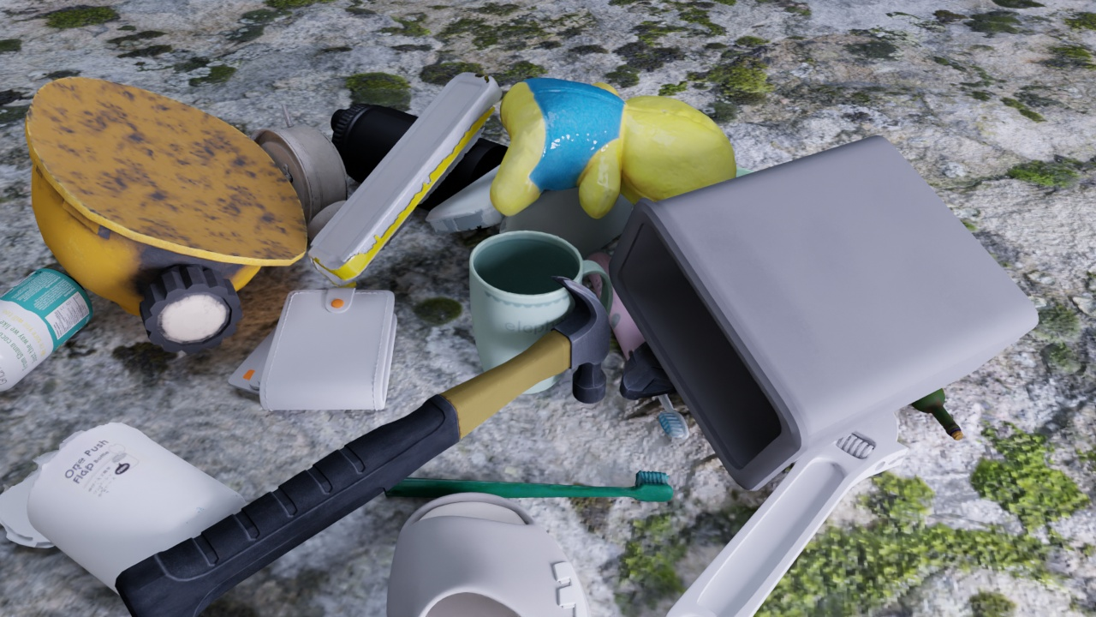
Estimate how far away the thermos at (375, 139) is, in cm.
80.2
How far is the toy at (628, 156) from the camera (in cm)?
64.6
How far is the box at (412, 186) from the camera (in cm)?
66.4
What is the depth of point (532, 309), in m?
0.551
